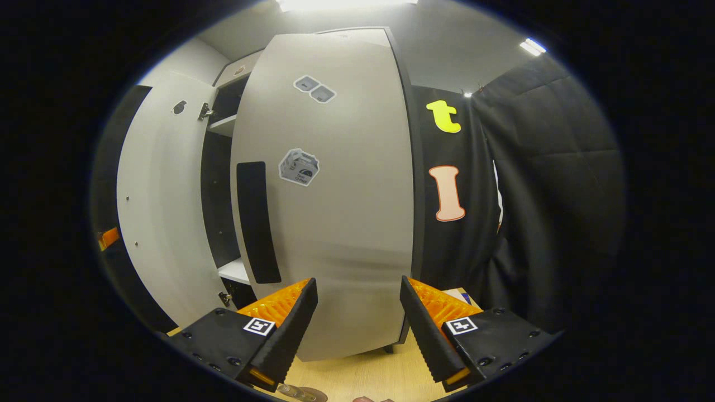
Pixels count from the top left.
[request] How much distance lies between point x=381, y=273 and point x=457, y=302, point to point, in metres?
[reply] Approximately 0.199m.
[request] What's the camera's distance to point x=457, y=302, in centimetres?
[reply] 8.7cm.
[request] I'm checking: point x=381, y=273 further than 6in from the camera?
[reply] Yes.
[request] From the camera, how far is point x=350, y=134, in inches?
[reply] That's 9.6in.
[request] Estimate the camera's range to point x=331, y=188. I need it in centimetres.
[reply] Roughly 25.4cm.
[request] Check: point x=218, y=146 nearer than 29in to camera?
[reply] Yes.
